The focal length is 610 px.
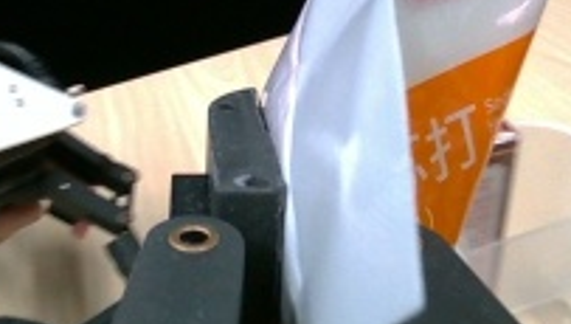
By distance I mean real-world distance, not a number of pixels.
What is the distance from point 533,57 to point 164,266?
500mm

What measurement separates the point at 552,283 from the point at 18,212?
27.9 cm

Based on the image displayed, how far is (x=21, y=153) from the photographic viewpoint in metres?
0.281

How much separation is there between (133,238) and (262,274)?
0.794ft

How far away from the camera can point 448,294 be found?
0.067 meters

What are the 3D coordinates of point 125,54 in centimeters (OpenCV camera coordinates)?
(-30.5, -20.2, 112.4)

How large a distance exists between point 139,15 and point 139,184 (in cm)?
72.8

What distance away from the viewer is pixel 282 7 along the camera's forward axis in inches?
46.29

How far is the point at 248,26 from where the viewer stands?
3.857 feet

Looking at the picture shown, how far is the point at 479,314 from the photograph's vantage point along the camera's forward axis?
0.064 meters

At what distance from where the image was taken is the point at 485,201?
27.9cm

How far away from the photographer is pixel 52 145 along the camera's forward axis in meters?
0.302

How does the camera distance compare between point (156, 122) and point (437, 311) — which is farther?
point (156, 122)

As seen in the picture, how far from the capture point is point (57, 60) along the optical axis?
3.565 feet

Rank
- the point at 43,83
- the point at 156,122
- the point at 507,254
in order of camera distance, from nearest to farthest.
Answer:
1. the point at 43,83
2. the point at 507,254
3. the point at 156,122

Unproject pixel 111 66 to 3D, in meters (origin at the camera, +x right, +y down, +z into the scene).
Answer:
(-0.333, -0.181, 1.127)

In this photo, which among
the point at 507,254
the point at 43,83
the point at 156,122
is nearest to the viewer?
the point at 43,83

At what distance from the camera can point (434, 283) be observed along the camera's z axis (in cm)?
6.8

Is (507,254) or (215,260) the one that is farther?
(507,254)

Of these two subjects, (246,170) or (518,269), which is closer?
(246,170)

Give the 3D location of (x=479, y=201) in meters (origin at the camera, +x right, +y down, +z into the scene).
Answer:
(0.081, 0.016, 0.278)

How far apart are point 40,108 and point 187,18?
91.7 cm

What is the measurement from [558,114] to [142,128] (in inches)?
12.19
